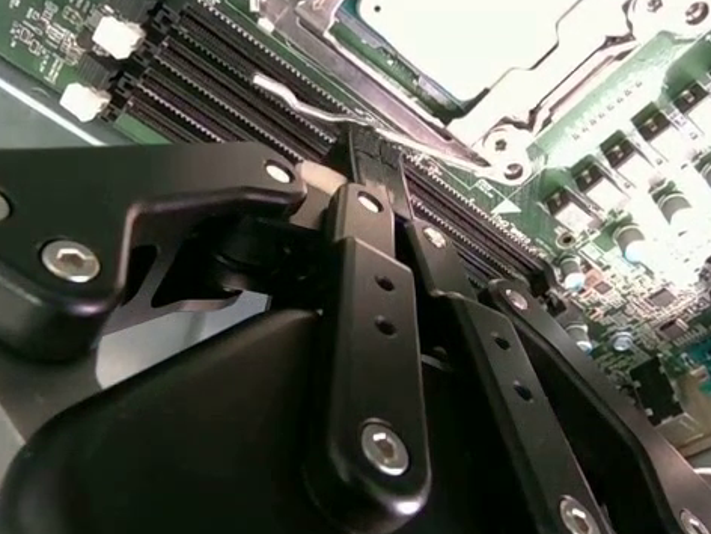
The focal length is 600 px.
### Of the spot at x=656, y=115 and the spot at x=217, y=192, which is a longer way from the camera?
The spot at x=656, y=115 lies farther out.

### Camera-to-spot at x=59, y=293 range?
Close to 2.6 inches.

### In this photo, does the spot at x=550, y=248 lie less than 5 inches from the point the shot was taken from? Write 1 for yes and 0 for no.
0

### Report the depth value at the spot at x=261, y=453.
Close to 2.7 inches.

### From where this photo was taken, how far away is the spot at x=419, y=527?
Looks like 2.8 inches.

### the depth at the spot at x=506, y=373?
The camera is 3.8 inches from the spot at x=506, y=373.

